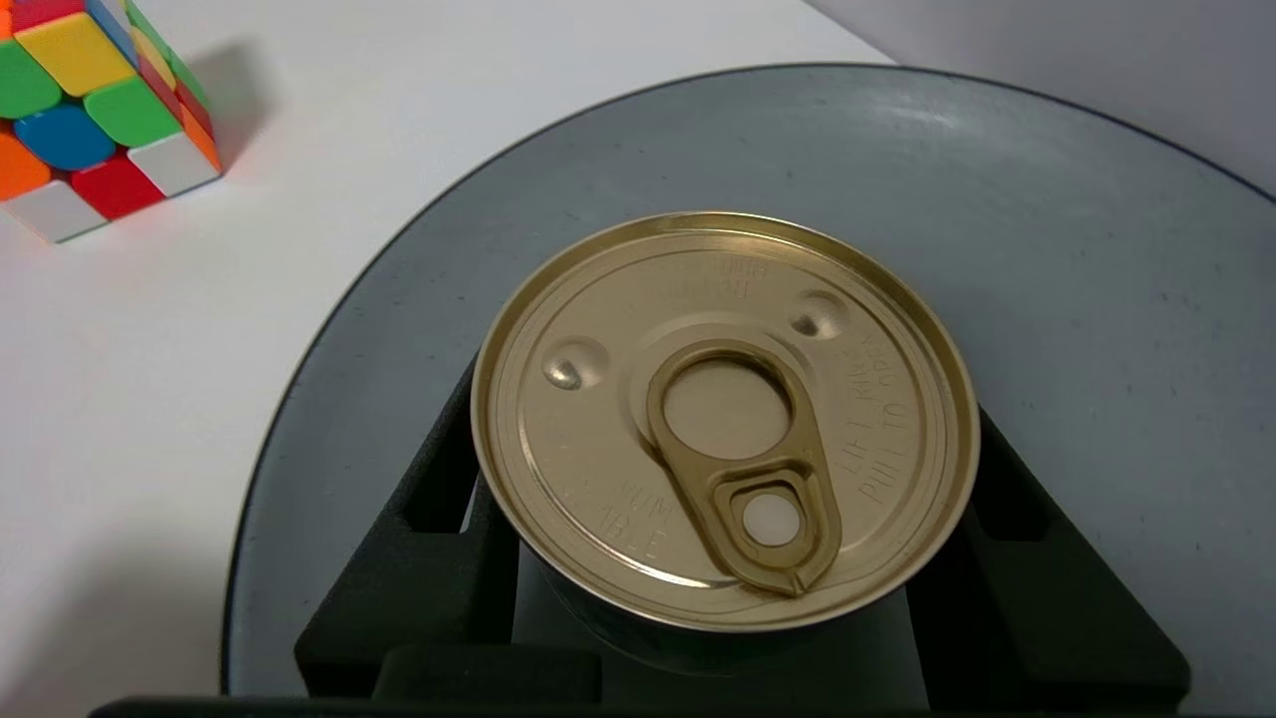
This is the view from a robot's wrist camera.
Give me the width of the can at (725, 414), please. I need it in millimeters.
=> 71
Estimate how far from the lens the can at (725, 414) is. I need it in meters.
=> 0.094
